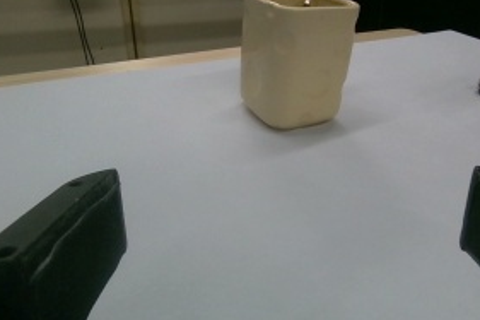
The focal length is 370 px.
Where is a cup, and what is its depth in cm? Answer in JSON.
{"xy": [298, 36], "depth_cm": 28.8}
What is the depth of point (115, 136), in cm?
32.0
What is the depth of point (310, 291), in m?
0.201
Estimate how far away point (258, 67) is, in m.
0.322
